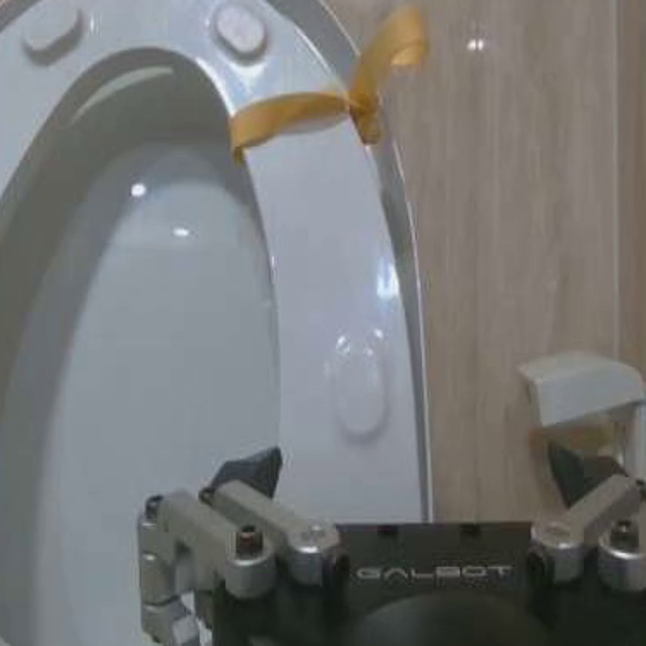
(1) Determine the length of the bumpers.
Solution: 1.6 inches
